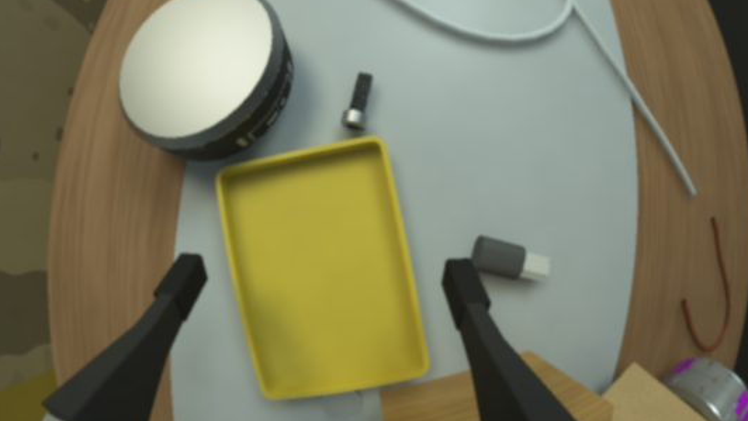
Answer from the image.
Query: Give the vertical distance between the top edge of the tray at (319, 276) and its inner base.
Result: 9 mm
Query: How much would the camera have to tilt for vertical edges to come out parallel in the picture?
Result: 86°
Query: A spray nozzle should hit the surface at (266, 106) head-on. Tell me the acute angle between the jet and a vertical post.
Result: 89°
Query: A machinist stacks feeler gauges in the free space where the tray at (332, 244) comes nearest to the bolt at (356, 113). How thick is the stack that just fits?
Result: 5 mm
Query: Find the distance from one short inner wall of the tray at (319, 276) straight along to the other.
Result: 105 mm
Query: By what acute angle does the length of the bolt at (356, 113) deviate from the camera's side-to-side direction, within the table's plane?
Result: 77°
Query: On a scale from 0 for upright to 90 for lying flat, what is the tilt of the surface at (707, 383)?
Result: 14°
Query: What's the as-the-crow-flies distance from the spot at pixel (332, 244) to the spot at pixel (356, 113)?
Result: 59 mm
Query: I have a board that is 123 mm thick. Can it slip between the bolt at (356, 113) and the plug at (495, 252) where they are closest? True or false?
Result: false
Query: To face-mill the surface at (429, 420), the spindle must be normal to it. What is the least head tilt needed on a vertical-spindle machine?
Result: 90°
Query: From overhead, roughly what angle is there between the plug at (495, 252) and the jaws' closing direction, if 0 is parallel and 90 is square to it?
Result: 15°
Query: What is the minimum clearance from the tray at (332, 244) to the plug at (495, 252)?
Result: 28 mm
